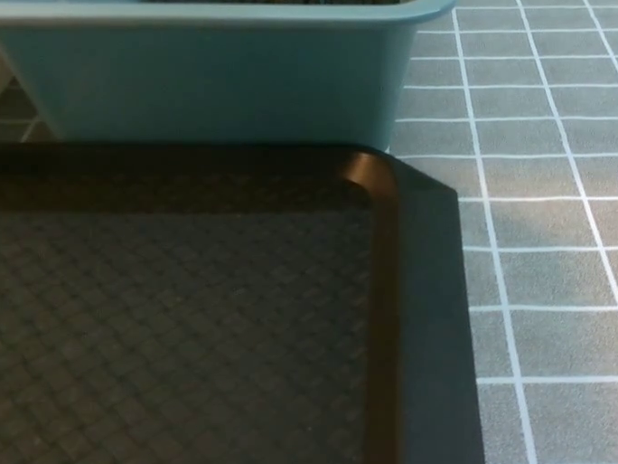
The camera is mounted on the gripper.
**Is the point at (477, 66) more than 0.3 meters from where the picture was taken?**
yep

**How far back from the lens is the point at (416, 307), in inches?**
11.4 inches

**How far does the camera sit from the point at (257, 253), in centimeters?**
36.3 centimeters

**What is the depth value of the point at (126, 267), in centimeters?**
36.3 centimeters

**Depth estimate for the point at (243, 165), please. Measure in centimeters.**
40.7 centimeters

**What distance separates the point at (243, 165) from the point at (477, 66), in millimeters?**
179 millimeters

